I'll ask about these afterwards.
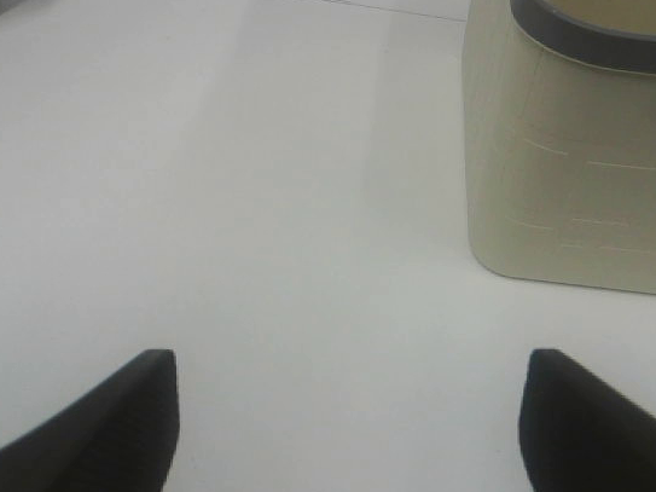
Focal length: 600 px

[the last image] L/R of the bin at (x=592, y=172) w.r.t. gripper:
Right.
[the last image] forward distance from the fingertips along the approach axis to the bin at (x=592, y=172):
9 inches.
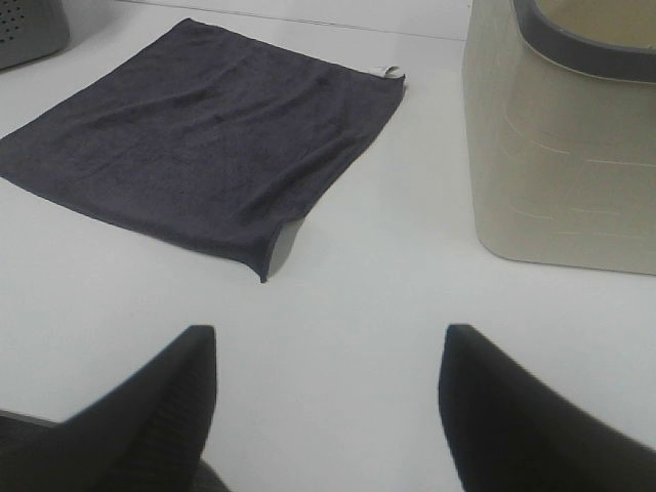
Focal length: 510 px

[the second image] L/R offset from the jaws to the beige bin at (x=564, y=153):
Right: 6 inches.
